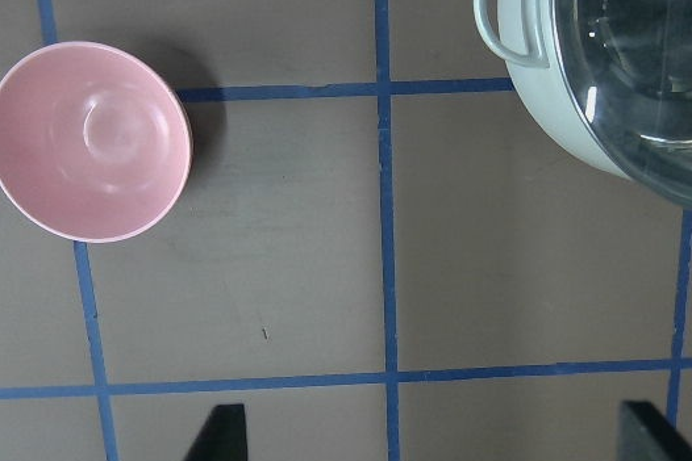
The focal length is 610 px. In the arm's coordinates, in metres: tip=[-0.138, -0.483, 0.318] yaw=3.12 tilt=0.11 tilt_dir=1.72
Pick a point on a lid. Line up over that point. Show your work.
Lid: pixel (683, 95)
Where the gripper would land: (389, 188)
Offset right in the picture ≈ 0.199 m
Offset up in the picture ≈ 0.071 m
Picture right, in the arm's axes = (cos(yaw), sin(yaw)) = (cos(3.12), sin(3.12)) = (-1.000, 0.022)
Picture up, in the arm's axes = (-sin(yaw), cos(yaw)) = (-0.022, -1.000)
Move = offset right × picture right + offset up × picture up = 0.199 × (-1.000, 0.022) + 0.071 × (-0.022, -1.000) = (-0.201, -0.067) m
Goal = tip + move = (-0.138, -0.483) + (-0.201, -0.067) = (-0.339, -0.550) m
Length of the move = √((-0.201)² + (-0.067)²) = 0.212 m
Lined up to begin with (within 0.02 m)? 0.212 ≥ 0.02, so no
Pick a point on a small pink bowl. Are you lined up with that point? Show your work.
Small pink bowl: pixel (90, 131)
Where the gripper would land: (389, 188)
Offset right in the picture ≈ -0.221 m
Offset up in the picture ≈ 0.046 m
Picture right, in the arm's axes = (cos(yaw), sin(yaw)) = (cos(3.12), sin(3.12)) = (-1.000, 0.022)
Picture up, in the arm's axes = (-sin(yaw), cos(yaw)) = (-0.022, -1.000)
Move = offset right × picture right + offset up × picture up = -0.221 × (-1.000, 0.022) + 0.046 × (-0.022, -1.000) = (0.220, -0.051) m
Goal = tip + move = (-0.138, -0.483) + (0.220, -0.051) = (0.082, -0.534) m
Length of the move = √(0.220² + (-0.051)²) = 0.226 m
Lined up (within 0.02 m)? 0.226 ≥ 0.02, so no
